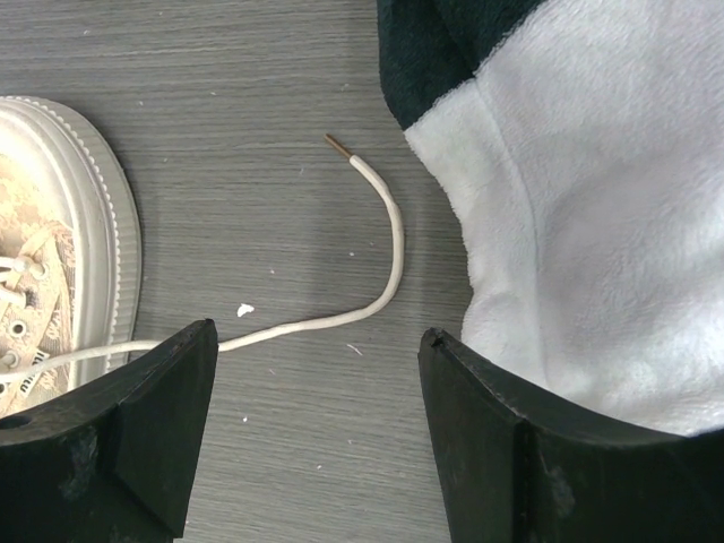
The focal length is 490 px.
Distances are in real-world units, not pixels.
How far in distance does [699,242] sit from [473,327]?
86 millimetres

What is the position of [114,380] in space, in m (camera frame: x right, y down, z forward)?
(-0.050, 0.022, 0.095)

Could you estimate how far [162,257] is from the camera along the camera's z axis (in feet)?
0.895

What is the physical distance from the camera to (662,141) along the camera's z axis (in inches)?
4.31

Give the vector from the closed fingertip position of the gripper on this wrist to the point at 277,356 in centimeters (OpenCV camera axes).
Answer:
(-3.3, 2.7, 11.9)

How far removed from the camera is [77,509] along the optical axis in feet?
0.212

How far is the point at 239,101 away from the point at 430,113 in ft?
0.445

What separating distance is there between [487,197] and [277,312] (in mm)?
138

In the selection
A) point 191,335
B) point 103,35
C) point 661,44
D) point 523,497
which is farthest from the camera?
point 103,35

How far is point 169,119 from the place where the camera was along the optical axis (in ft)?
0.872

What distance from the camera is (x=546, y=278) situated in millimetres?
155

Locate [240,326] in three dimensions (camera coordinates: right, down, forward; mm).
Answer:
(-68, 31, 269)

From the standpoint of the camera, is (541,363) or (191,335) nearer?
(191,335)

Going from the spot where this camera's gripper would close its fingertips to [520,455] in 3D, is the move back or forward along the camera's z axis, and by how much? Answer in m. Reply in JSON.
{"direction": "back", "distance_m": 0.073}

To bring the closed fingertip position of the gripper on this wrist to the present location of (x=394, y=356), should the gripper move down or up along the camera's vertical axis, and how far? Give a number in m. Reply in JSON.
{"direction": "down", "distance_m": 0.025}

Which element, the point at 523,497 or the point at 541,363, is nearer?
the point at 523,497

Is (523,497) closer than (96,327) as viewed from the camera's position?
Yes

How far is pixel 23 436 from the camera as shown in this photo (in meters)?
0.062

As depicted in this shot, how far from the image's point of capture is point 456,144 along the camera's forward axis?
168mm

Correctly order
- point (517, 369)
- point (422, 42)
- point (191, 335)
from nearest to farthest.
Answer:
point (191, 335), point (422, 42), point (517, 369)

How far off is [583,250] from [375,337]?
0.138 metres

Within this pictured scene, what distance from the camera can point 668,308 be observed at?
119 millimetres

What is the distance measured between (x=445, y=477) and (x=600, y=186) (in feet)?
0.272

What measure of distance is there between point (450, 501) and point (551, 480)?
0.183 ft

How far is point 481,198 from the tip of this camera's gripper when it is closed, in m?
0.077

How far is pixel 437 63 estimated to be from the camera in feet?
0.498

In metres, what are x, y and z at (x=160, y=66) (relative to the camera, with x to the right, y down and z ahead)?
(-0.112, -0.114, 0.264)
